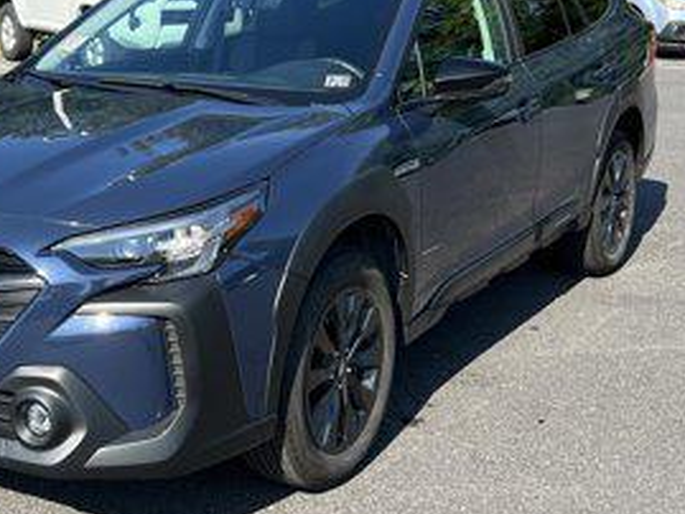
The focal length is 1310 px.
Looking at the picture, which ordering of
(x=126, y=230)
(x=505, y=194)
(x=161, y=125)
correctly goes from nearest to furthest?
(x=126, y=230), (x=161, y=125), (x=505, y=194)

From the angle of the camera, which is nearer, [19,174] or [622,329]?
[19,174]

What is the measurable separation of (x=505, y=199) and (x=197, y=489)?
179cm

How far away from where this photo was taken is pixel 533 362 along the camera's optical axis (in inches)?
210

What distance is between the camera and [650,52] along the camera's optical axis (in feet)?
23.2

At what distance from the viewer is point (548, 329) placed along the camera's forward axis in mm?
5788

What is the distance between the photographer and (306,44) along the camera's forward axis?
15.0 ft

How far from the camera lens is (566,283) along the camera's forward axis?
654 cm

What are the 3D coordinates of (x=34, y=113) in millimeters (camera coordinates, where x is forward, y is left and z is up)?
(4195, 1006, 468)

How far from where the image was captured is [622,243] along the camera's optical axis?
6796 mm

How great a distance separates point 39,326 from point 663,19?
17.7 meters

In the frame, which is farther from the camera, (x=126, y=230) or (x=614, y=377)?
(x=614, y=377)

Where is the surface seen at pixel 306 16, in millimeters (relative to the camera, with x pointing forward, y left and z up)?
(4687, 127, 867)

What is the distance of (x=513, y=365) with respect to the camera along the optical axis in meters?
5.29

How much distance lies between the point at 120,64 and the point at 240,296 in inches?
64.6

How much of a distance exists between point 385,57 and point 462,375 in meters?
1.37

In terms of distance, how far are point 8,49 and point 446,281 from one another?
14.2 m

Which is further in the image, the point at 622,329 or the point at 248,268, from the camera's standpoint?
the point at 622,329

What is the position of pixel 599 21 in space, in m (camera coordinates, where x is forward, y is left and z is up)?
(6.37, -1.23, 1.13)

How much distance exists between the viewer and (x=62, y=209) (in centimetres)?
337

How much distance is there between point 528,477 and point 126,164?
64.0 inches

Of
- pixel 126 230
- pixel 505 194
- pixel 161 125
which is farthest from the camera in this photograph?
pixel 505 194

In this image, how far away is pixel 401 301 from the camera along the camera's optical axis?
4.32 m
